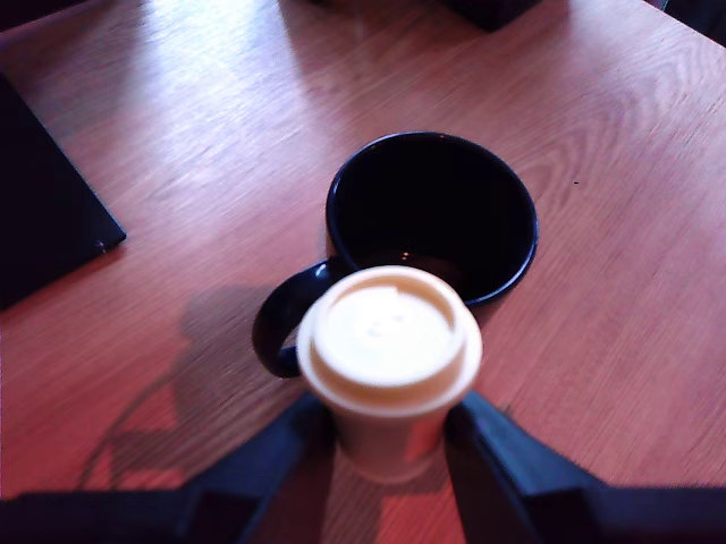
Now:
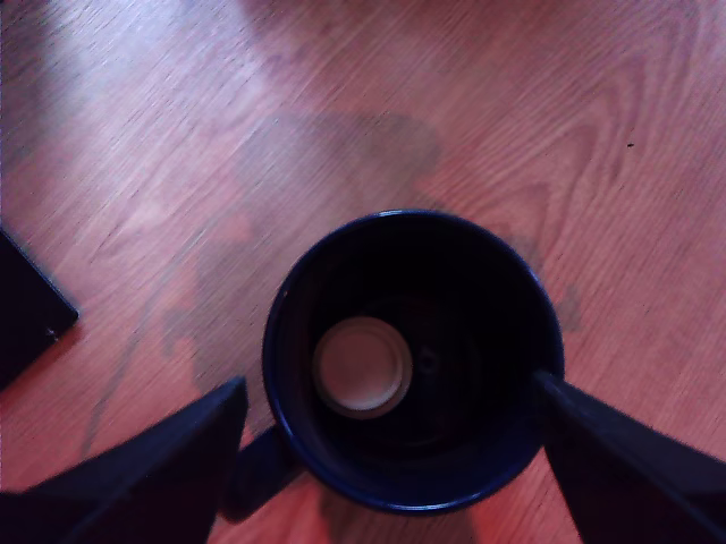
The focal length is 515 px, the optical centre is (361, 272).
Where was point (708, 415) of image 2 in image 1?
[636, 373]
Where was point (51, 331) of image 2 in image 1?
[101, 243]
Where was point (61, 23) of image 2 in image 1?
[150, 39]
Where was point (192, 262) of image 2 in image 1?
[230, 214]
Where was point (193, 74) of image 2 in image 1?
[250, 88]
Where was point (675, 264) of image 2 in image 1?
[609, 264]
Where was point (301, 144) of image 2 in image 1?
[329, 146]
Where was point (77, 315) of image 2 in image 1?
[125, 237]
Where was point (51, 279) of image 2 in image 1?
[106, 208]
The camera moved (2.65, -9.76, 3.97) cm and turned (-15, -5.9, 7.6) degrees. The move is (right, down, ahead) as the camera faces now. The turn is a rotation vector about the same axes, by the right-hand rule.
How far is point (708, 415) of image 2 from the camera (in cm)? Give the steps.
Same point in image 1: (636, 373)
Lens distortion: small
With the camera's turn undone = (636, 373) rotated by (15, 5.9, -7.6) degrees = (709, 196)
Shift in y = 196 − 415 = -219 px
Pixels from centre = 196 − 272 = -76 px
Depth = (focal length × move down − pixels from centre × move ahead) ÷ shift = (515 × (-9.76) − (-76) × 3.97) ÷ (-219) = (-5026.4 − (-301.72)) ÷ (-219) = -4724.68 ÷ (-219) = 21.6 cm
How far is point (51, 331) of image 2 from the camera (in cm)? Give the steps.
Same point in image 1: (101, 243)
Lens distortion: small
With the camera's turn undone = (101, 243) rotated by (15, 5.9, -7.6) degrees = (145, 139)
Shift in y = 139 − 331 = -192 px
Pixels from centre = 139 − 272 = -133 px
Depth = (focal length × move down − pixels from centre × move ahead) ÷ shift = (515 × (-9.76) − (-133) × 3.97) ÷ (-192) = (-5026.4 − (-528.01)) ÷ (-192) = -4498.39 ÷ (-192) = 23.4 cm
